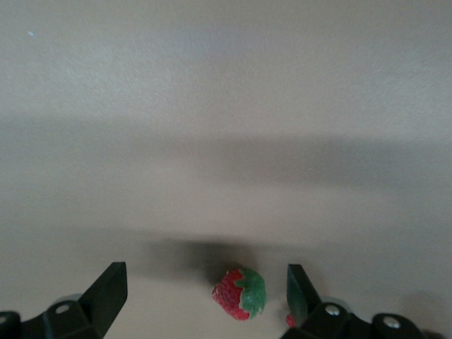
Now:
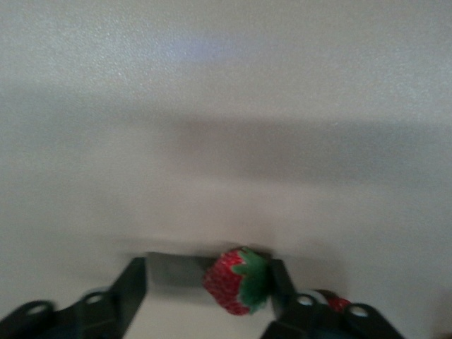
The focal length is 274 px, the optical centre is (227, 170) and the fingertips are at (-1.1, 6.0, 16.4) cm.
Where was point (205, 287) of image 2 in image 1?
[214, 297]
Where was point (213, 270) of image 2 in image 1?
[220, 285]
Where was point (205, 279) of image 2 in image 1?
[214, 292]
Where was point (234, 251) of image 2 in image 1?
[236, 268]
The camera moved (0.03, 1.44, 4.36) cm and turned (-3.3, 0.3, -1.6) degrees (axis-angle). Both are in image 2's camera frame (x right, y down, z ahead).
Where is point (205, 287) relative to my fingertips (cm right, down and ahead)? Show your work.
In image 1: (214, 297)
Lens distortion: small
Corrected for the turn = (214, 297) rotated by (3.3, -0.3, 1.6) degrees = (210, 278)
Shift in y = 278 − 287 = -9 px, too small to triangulate
Depth by eye ≈ 14.8 cm
Right of the camera = (x − centre x) × depth ÷ focal length = (205 − 227) × 14.8 ÷ 274 = -1.2 cm
Down from the camera = (y − centre y) × depth ÷ focal length = (287 − 170) × 14.8 ÷ 274 = 6.3 cm
Offset = (right, down, depth) − fingertips = (-1.2, 6.3, 14.8) − (-1.1, 6.0, 16.4) = (-0.1, 0.3, -1.6) cm
If I closed now, would that point be between the fingertips? yes
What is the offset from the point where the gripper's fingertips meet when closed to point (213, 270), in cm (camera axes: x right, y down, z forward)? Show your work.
In image 1: (220, 285)
Lens distortion: small
Corrected for the turn = (220, 285) rotated by (3.3, -0.3, 1.6) degrees = (216, 267)
Shift in x = 216 − 213 = 3 px, too small to triangulate
Depth by eye ≈ 14.4 cm
Right of the camera = (x − centre x) × depth ÷ focal length = (213 − 227) × 14.4 ÷ 274 = -0.7 cm
Down from the camera = (y − centre y) × depth ÷ focal length = (270 − 170) × 14.4 ÷ 274 = 5.3 cm
Offset = (right, down, depth) − fingertips = (-0.7, 5.3, 14.4) − (-1.1, 6.0, 16.4) = (0.4, -0.7, -2.0) cm
If I closed now, would that point be between the fingertips? yes
